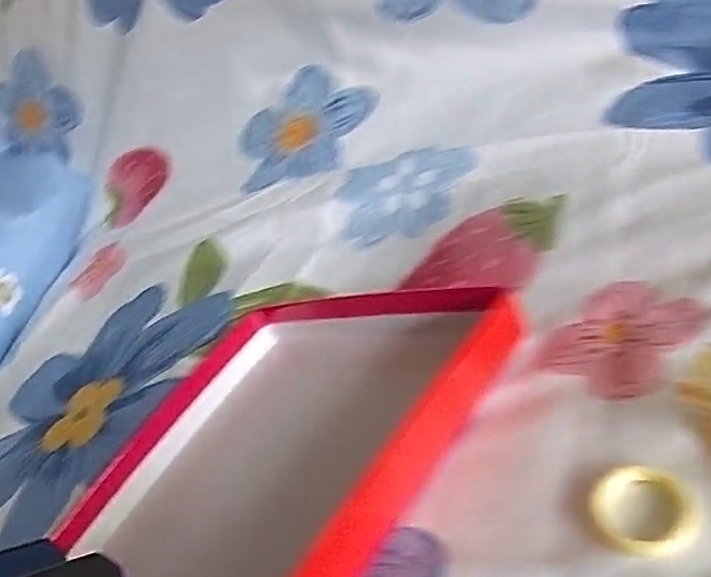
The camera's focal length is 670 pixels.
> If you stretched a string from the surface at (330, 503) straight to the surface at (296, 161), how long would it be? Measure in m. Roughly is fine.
I get 0.40 m.
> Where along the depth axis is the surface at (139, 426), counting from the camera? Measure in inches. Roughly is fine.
17 in.
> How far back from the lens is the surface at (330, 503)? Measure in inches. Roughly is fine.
Depth: 11 in.
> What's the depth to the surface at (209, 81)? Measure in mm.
About 670 mm.
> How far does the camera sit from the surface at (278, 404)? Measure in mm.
Maybe 391 mm.
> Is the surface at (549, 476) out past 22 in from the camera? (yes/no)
no
